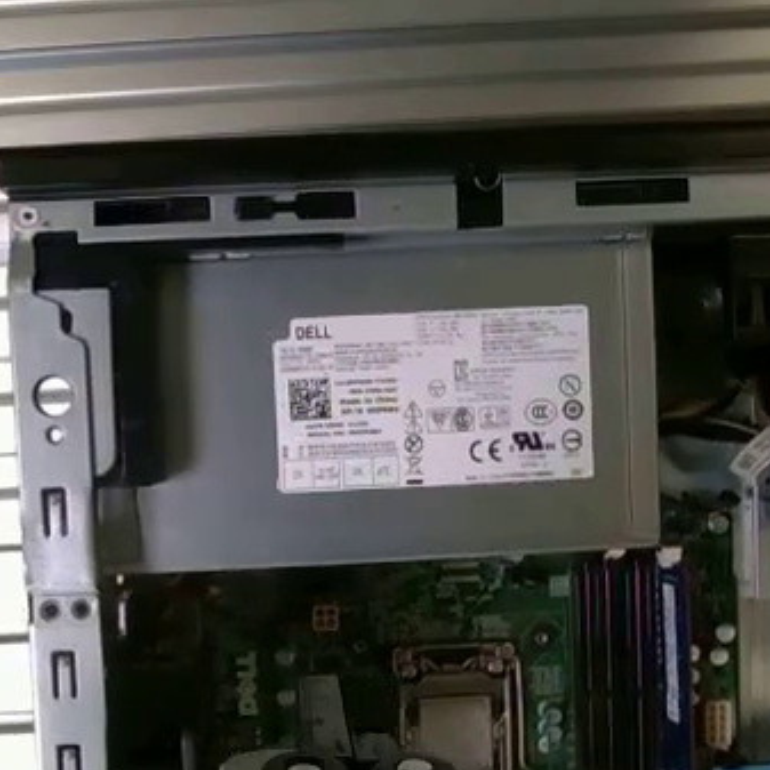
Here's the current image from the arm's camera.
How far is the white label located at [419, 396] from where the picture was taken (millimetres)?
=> 222
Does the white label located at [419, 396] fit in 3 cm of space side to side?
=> No.
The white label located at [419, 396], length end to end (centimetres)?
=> 8
